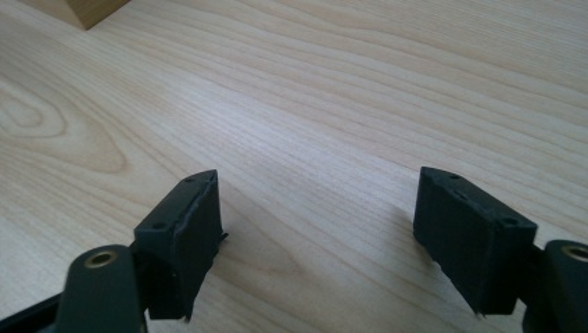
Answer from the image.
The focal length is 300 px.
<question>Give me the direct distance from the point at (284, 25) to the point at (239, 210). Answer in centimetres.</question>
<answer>10.8 centimetres</answer>
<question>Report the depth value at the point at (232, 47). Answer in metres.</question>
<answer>0.155 metres</answer>
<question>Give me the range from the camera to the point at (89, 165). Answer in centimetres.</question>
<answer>12.0 centimetres</answer>
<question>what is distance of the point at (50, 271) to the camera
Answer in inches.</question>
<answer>3.9 inches</answer>
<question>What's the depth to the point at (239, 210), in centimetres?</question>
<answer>11.0 centimetres</answer>
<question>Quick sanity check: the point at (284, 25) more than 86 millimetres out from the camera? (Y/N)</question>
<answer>Y</answer>
